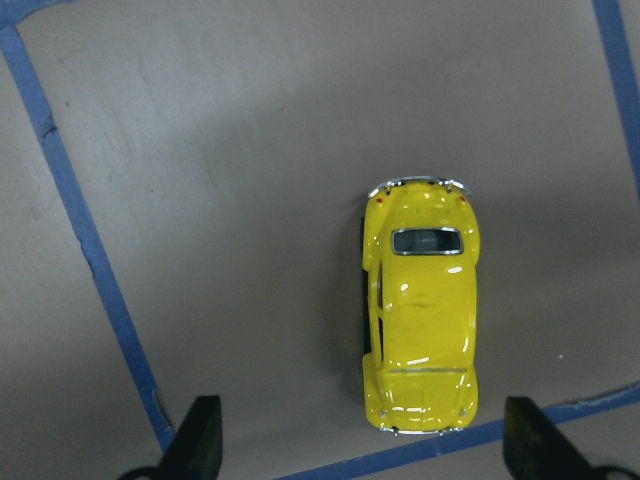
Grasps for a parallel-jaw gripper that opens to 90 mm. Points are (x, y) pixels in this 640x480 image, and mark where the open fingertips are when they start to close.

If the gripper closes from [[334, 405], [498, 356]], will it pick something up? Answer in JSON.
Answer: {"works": true}

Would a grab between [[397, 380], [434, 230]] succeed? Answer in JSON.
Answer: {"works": false, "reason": "too_narrow"}

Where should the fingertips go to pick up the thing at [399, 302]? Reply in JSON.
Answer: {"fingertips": [[343, 304], [489, 299]]}

